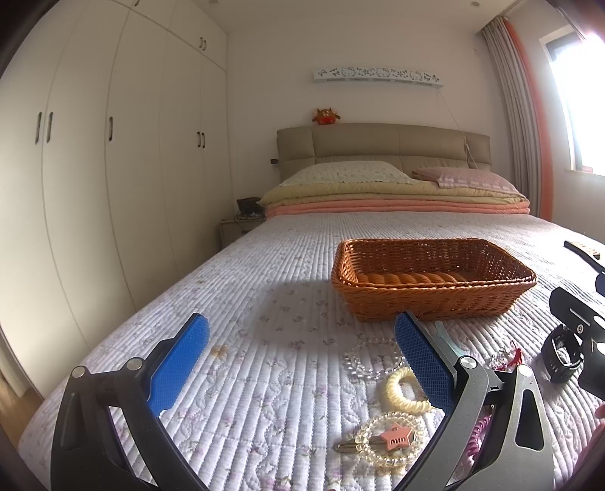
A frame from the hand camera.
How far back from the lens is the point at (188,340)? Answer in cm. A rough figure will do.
9 centimetres
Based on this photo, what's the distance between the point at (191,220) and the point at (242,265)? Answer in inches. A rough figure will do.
45 inches
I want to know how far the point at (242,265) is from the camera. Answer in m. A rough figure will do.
0.50 metres
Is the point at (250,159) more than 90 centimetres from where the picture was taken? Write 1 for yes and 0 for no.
1
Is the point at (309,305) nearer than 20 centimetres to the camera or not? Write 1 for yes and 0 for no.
0
